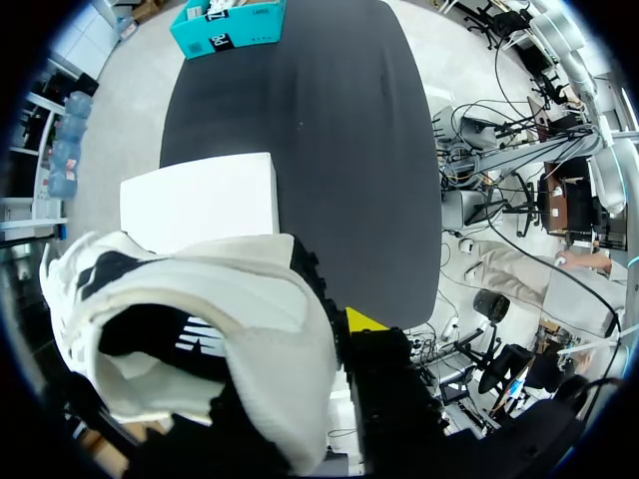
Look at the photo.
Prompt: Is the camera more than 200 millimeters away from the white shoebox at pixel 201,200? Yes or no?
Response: yes

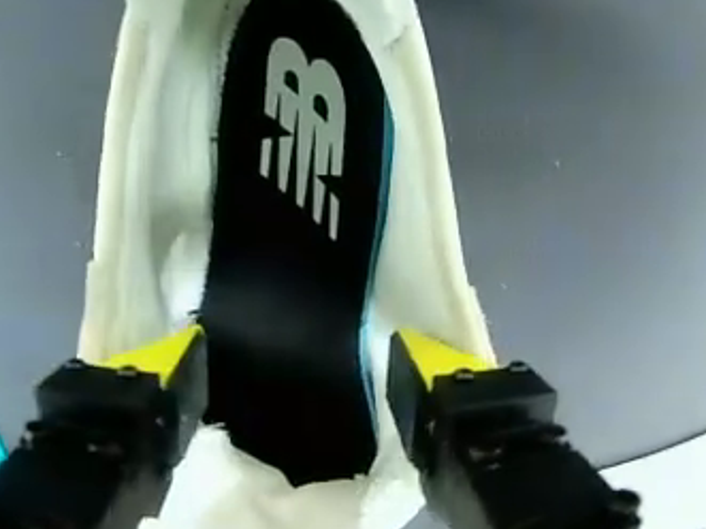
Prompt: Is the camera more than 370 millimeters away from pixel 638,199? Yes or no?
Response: no

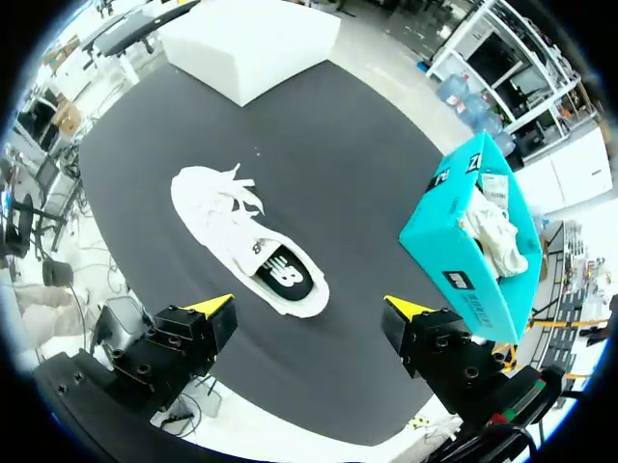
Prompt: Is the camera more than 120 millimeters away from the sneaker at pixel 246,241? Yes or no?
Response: yes

